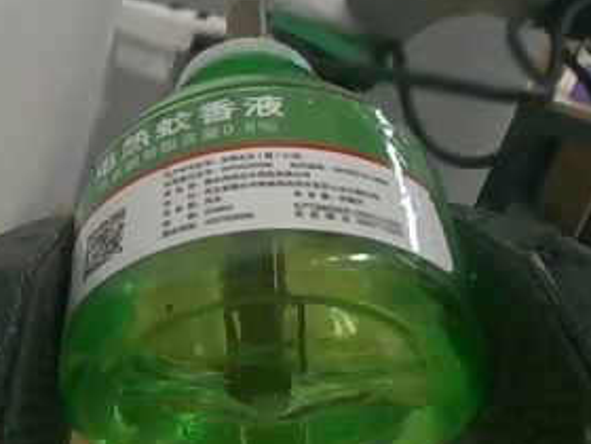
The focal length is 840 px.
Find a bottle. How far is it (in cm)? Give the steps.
Position in the image: (220, 337)
Edge pixels: (74, 267), (465, 267)
Apparent span = 465 - 74 = 391 px
Actual span ≈ 3.7 cm
Depth = focal length × actual span / apparent span = 840 × 3.7 / 391 = 7.9 cm
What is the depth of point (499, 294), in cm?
7.8
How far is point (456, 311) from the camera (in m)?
0.077
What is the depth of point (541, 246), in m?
0.077
